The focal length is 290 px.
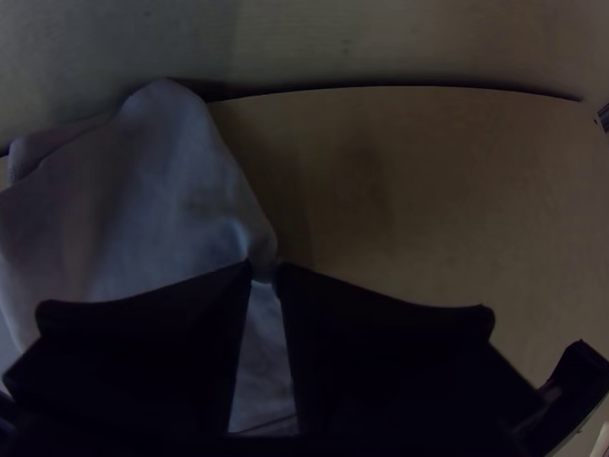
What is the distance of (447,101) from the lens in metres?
0.143

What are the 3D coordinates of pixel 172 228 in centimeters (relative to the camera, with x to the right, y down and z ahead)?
(-5.2, 0.1, 10.7)

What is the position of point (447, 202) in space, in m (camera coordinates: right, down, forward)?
(0.071, -0.011, 0.133)

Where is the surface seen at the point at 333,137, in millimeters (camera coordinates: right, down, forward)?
(14, -42, 132)

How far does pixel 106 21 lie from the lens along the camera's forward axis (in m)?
0.078

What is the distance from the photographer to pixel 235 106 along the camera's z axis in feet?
0.428

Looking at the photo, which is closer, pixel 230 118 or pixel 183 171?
pixel 183 171

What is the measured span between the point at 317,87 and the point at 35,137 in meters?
0.157

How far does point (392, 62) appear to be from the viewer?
140 millimetres

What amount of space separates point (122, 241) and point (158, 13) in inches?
3.95

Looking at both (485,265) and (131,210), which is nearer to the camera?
(131,210)

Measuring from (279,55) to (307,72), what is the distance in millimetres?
21

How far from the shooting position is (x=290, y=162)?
0.422 feet

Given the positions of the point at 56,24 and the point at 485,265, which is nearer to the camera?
the point at 56,24

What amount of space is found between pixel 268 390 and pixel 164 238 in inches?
3.03

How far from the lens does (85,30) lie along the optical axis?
0.252 feet

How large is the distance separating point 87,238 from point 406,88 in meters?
0.179

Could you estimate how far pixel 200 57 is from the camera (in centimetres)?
11.7

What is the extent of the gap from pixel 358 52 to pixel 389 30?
22 mm

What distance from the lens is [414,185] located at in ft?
0.434

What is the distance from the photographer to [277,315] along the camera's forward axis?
4.39 inches
